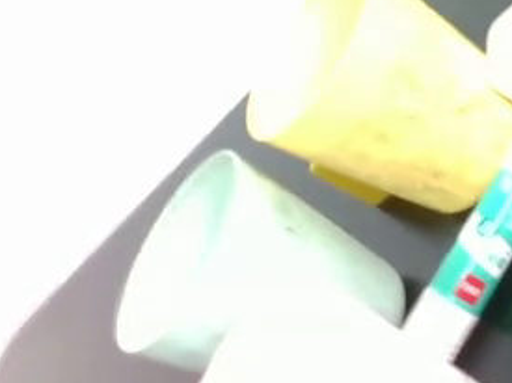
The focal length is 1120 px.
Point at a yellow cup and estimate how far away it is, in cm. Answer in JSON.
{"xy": [375, 92], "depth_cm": 36.6}
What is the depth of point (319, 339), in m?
0.267
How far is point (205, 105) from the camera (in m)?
0.730
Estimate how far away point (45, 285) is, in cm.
83.8
